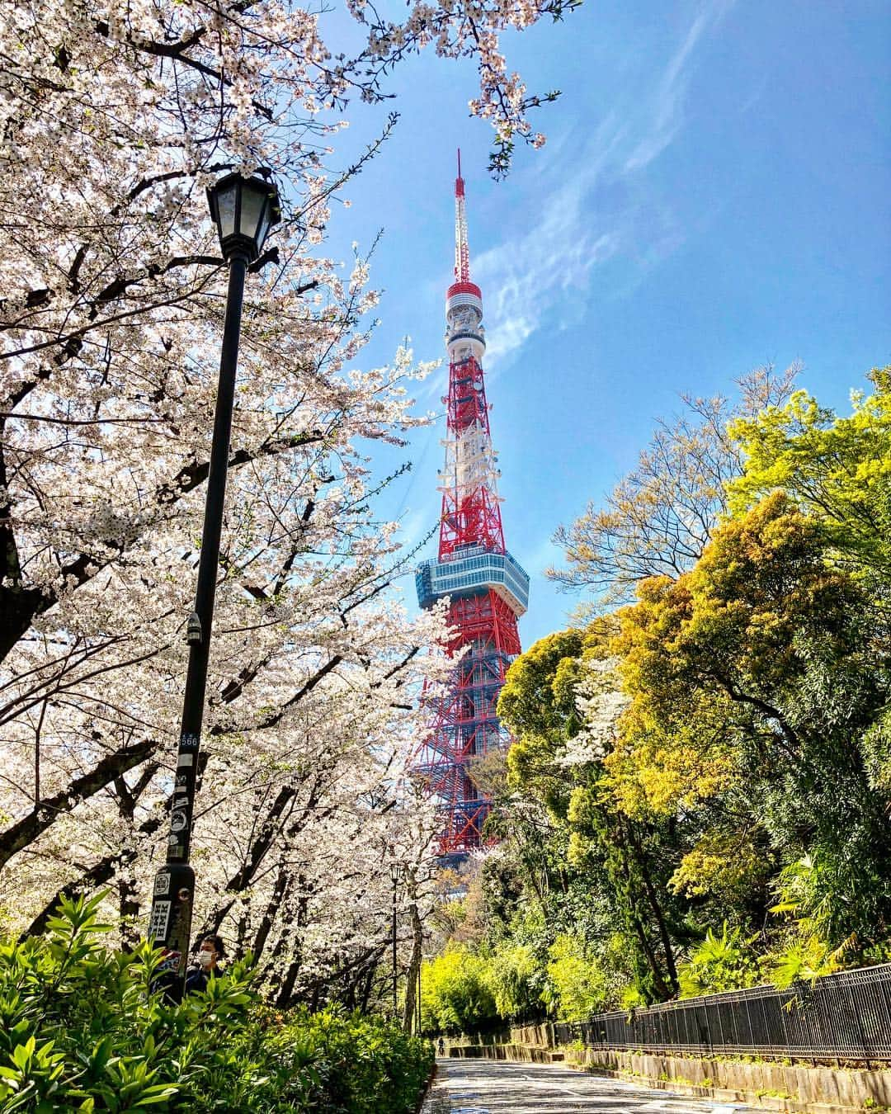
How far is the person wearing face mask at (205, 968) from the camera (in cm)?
468.8
